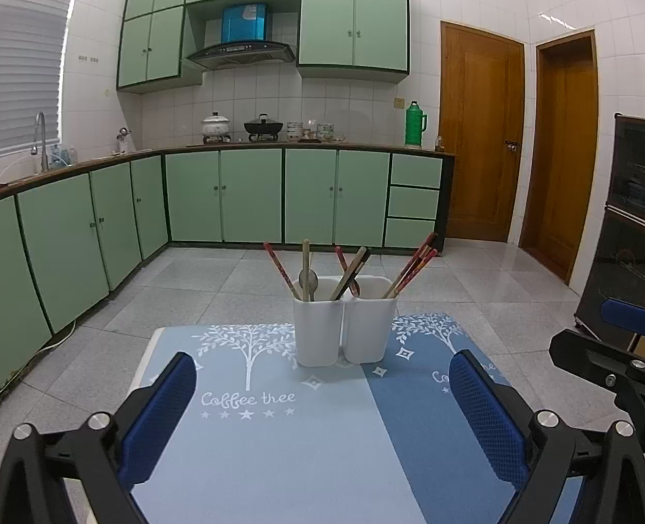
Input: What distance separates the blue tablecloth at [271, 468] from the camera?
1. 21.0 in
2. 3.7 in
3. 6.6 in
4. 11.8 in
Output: 4.
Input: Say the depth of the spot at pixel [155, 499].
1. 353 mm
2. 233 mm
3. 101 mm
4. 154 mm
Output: 2.
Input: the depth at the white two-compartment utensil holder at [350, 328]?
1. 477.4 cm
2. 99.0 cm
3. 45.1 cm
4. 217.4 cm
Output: 3.
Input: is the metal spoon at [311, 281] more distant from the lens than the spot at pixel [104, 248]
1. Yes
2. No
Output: 2.
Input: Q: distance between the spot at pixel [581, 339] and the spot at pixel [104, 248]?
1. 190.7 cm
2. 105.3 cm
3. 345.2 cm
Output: 1.
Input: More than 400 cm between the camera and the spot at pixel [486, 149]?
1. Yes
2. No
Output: 2.
